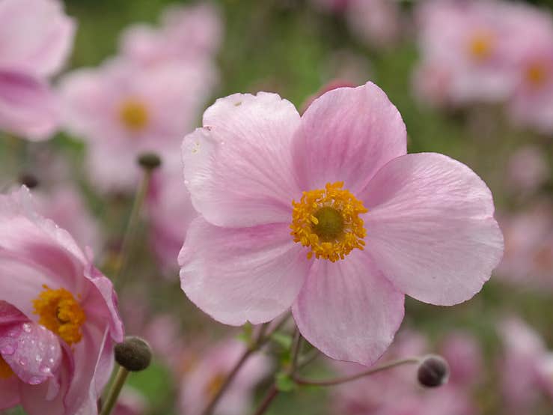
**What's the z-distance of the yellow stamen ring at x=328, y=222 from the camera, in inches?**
9 inches

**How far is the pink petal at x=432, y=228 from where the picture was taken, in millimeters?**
231 millimeters

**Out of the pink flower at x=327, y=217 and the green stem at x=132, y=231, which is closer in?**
the pink flower

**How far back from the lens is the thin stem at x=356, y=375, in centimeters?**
24 centimeters

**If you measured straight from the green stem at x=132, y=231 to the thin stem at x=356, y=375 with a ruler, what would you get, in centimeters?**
7 centimeters

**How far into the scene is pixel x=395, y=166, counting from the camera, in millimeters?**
232 millimeters

